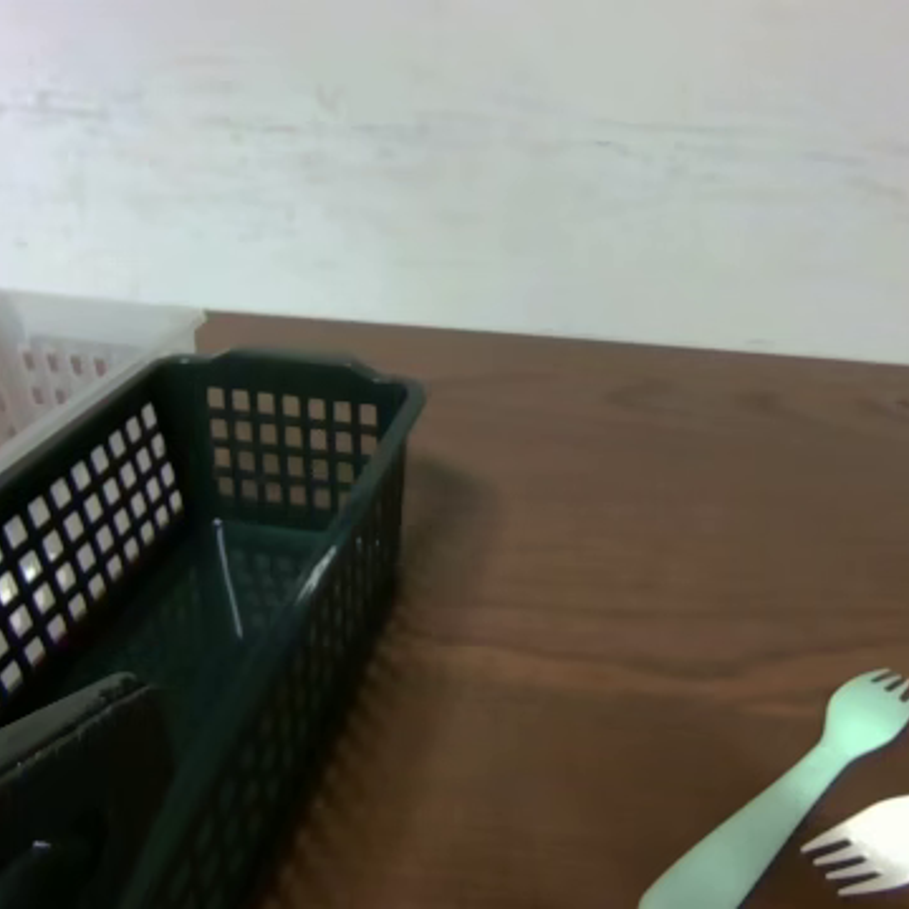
To spot the black basket located at x=167, y=554 near the end of an edge-to-edge sweep of the photo, should the sweep begin at the left or right edge?
Right

If the hand sits mid-frame, which side of it, left or right, has more room to spare because of the black basket located at x=167, y=554?
Right

